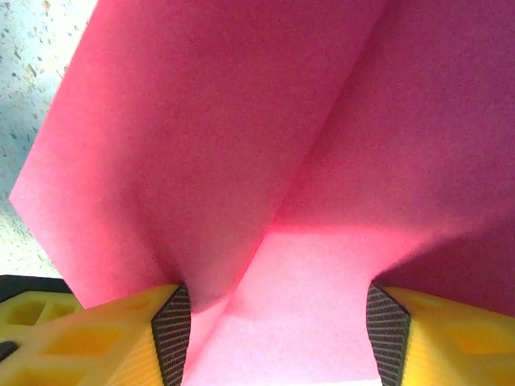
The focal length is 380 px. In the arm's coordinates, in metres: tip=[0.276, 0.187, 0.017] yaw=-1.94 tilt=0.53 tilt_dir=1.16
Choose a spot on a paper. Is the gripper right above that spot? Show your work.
Paper: pixel (255, 103)
Spot straight below the gripper: (287, 295)
Gap right in the image ≈ -0.001 m
Gap up in the image ≈ 0.052 m
Image right, in the arm's axes = (cos(yaw), sin(yaw)) = (cos(-1.94), sin(-1.94)) = (-0.361, -0.933)
Image up, in the arm's axes = (-sin(yaw), cos(yaw)) = (0.933, -0.361)
Move = gap right · image right + gap up · image up = -0.001 · (-0.361, -0.933) + 0.052 · (0.933, -0.361) = (0.049, -0.018) m
Target = tip + move = (0.276, 0.187) + (0.049, -0.018) = (0.325, 0.169) m
Length of the move = √(0.049² + (-0.018)²) = 0.052 m
Lined up (within 0.02 m)? 0.052 ≥ 0.02, so no
